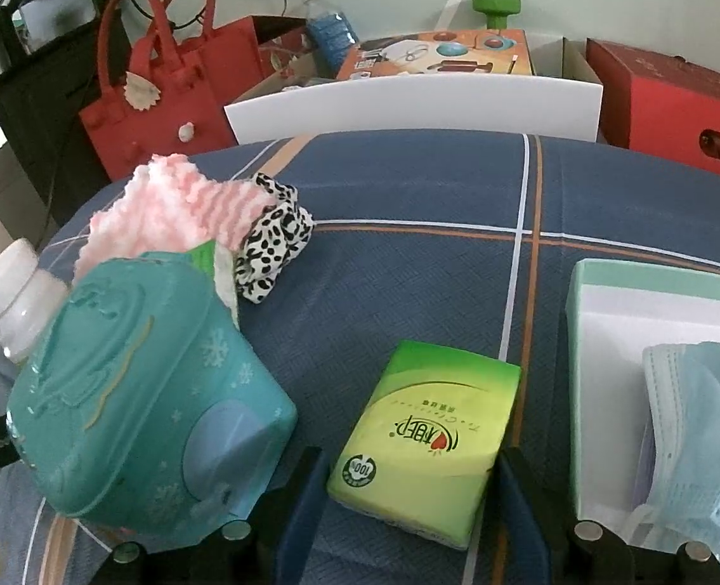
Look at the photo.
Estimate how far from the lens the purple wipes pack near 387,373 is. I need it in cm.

I can't tell, because I don't see any purple wipes pack.

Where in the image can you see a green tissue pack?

426,445

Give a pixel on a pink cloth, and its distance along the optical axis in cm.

172,210, 20.5 centimeters

